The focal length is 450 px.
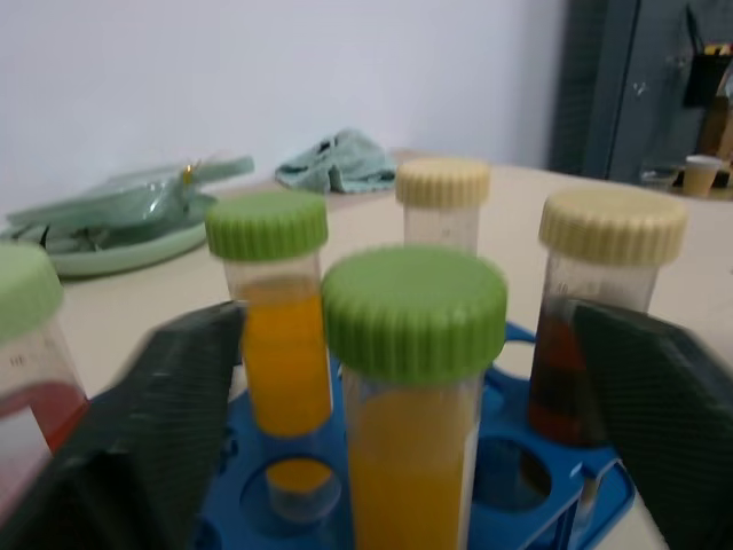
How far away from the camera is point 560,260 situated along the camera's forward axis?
0.384 ft

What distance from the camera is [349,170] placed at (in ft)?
2.074

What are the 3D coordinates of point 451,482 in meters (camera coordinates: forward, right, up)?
(0.090, 0.017, -0.041)

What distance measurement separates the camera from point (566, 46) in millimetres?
1019

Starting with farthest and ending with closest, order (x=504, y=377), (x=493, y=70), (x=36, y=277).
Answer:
(x=493, y=70)
(x=504, y=377)
(x=36, y=277)

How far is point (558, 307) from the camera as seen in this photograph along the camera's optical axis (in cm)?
12.3

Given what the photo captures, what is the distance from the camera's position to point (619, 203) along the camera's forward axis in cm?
11.4

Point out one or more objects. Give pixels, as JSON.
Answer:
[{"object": "green-capped yellow tube", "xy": [411, 402]}]

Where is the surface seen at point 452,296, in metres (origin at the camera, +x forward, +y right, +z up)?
(0.073, 0.014, -0.003)

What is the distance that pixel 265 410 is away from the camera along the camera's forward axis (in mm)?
146

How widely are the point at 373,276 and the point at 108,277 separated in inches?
14.28

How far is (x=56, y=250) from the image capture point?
39.3cm

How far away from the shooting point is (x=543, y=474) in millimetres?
131

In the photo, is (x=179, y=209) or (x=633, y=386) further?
(x=179, y=209)

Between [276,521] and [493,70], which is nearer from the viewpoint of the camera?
[276,521]

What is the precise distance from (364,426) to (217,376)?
0.029m

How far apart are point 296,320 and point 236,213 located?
3.6cm

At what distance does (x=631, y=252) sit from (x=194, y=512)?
0.354ft
